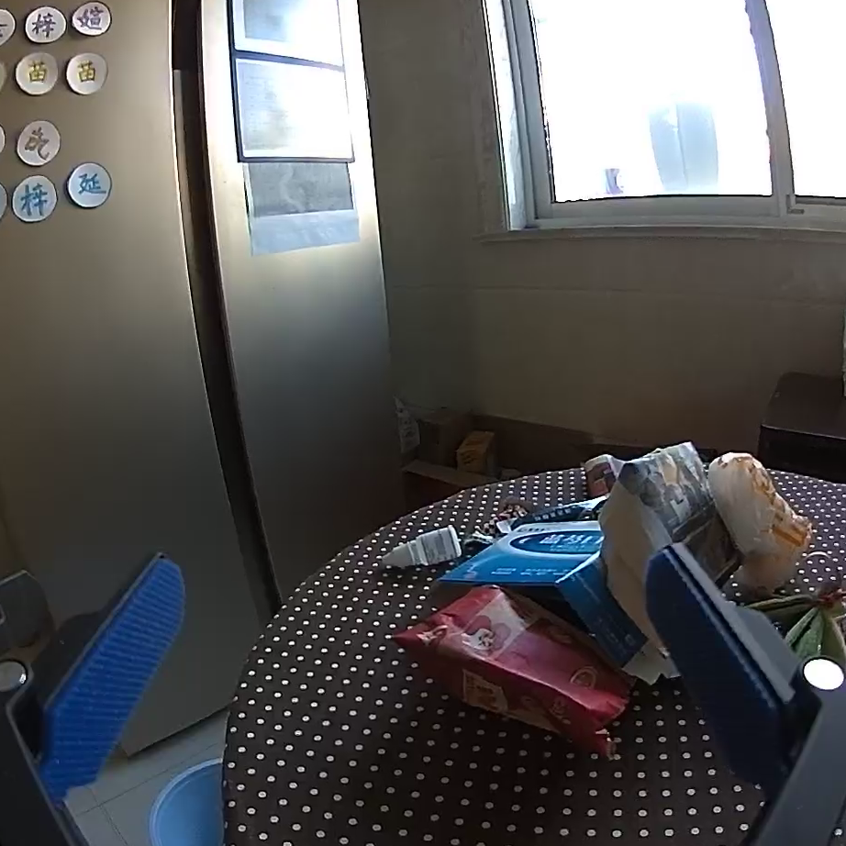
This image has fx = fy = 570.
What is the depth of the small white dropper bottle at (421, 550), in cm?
43.1
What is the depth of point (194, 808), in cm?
64.5
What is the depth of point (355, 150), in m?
1.159
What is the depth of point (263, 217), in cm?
100.9
